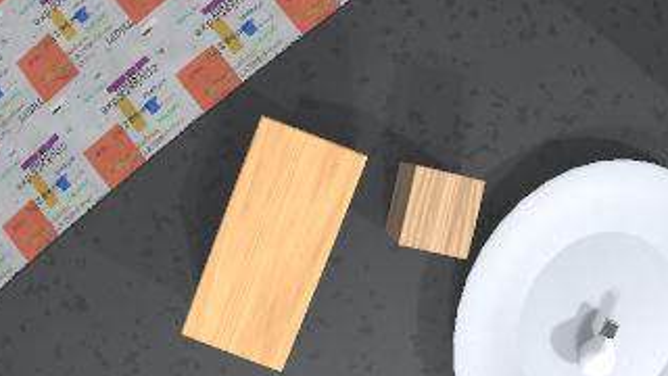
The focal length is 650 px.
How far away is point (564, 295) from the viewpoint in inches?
16.37

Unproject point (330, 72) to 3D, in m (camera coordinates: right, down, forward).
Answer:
(-0.002, -0.073, 0.402)

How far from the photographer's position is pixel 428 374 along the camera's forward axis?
41.9cm

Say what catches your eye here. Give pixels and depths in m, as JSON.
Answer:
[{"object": "bulb", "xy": [598, 351], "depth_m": 0.396}, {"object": "block", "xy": [272, 243], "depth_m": 0.338}, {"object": "plate", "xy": [564, 297], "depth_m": 0.416}]

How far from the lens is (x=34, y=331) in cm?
40.2

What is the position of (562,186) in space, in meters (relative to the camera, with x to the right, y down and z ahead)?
(0.146, -0.002, 0.395)

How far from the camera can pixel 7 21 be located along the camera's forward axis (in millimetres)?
1114

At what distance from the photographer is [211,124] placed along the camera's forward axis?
40.0 centimetres

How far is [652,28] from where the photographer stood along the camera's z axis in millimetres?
411

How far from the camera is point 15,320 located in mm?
401

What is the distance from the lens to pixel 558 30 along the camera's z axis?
407 mm
